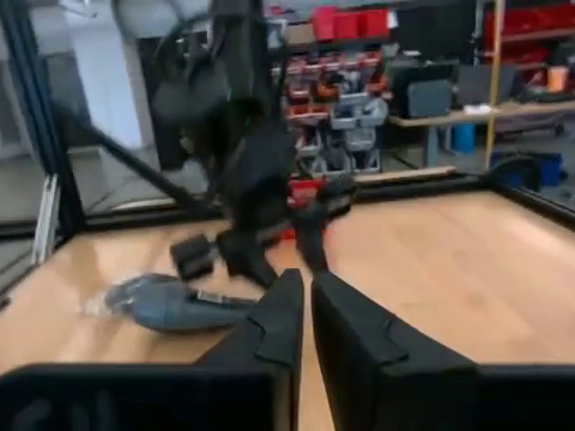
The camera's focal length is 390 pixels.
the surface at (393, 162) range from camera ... 2.130 meters
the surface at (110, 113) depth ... 3.909 meters
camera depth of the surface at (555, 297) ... 0.395 meters
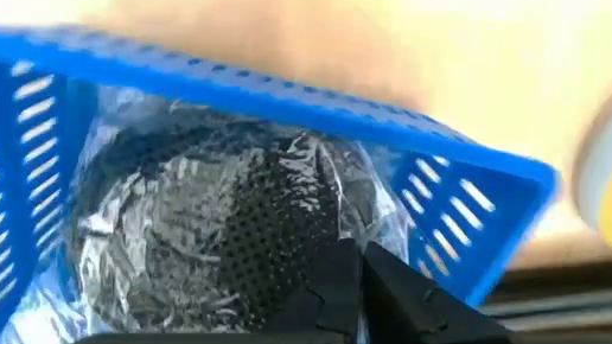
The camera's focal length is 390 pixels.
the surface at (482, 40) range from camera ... 0.152 meters
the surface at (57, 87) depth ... 0.139 meters
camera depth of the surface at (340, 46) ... 0.144 meters
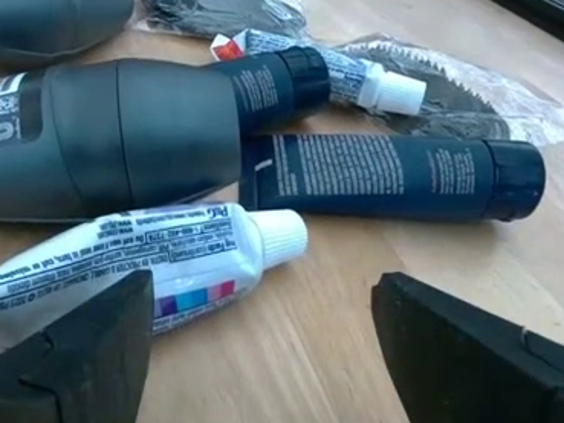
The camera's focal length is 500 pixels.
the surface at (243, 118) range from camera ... 0.190 meters
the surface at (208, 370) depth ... 0.125 meters
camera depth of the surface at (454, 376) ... 0.081 meters
